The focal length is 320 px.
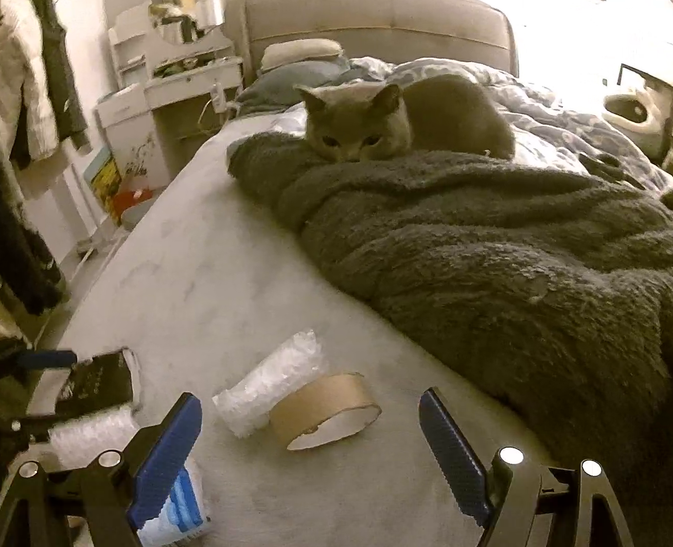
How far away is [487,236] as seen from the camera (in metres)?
0.202

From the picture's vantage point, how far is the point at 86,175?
1.099 metres

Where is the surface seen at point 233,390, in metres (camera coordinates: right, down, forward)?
(-0.055, 0.062, 0.155)

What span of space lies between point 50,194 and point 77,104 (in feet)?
1.697

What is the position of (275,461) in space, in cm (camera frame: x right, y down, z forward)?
(-3.2, 10.2, 14.9)

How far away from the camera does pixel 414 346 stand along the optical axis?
0.667ft

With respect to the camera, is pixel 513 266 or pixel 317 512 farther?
pixel 513 266

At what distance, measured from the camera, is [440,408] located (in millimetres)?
96

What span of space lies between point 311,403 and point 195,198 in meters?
0.399

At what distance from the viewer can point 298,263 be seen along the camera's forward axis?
0.287 meters

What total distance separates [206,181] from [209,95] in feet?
3.991

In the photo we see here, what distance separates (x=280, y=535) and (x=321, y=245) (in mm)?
216

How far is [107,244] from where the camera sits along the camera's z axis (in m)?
1.171

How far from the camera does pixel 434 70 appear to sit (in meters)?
1.029

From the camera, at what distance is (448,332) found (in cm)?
17.8

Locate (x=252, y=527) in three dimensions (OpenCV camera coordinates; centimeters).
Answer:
(-4.0, 12.8, 11.8)

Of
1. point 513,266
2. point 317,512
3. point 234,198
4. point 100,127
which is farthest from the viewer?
point 100,127

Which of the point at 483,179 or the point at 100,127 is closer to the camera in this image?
the point at 483,179

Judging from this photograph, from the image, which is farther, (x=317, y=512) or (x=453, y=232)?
(x=453, y=232)

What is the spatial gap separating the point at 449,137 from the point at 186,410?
0.353m

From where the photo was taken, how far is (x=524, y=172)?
0.811 feet

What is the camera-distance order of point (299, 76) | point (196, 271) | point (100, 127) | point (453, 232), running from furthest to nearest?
point (100, 127) → point (299, 76) → point (196, 271) → point (453, 232)

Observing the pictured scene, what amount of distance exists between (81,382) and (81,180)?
131.0 cm
